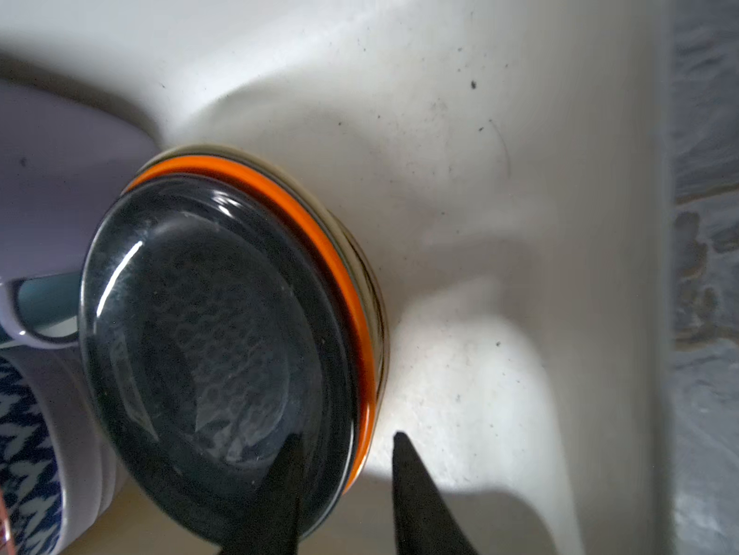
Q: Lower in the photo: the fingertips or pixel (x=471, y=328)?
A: The fingertips
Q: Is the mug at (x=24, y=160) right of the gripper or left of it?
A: Left
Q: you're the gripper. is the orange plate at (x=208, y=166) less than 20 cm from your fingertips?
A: Yes
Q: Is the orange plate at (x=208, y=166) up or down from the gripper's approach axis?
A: Up
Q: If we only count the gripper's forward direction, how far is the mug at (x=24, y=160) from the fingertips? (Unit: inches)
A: 2.8 in
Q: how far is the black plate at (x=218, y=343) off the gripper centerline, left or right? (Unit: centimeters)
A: Left by 4.6 cm
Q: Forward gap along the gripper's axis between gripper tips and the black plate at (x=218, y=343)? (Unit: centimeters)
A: 3.1 cm
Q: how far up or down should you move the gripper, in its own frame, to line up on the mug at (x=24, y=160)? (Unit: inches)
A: Up by 2.7 in
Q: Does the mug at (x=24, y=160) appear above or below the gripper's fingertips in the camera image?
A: Above
